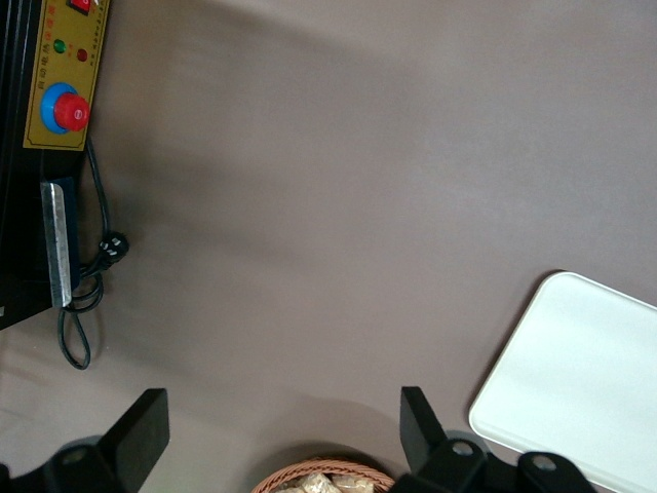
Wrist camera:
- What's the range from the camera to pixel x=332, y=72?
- approx. 47.9 centimeters
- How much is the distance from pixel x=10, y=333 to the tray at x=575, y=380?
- approx. 80.8 centimeters
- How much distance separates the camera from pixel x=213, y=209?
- approx. 51.6 centimeters
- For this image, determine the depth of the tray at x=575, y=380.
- approx. 53.7 centimeters
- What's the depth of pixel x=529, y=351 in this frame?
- approx. 53.1 centimeters
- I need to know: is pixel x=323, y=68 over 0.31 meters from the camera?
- yes
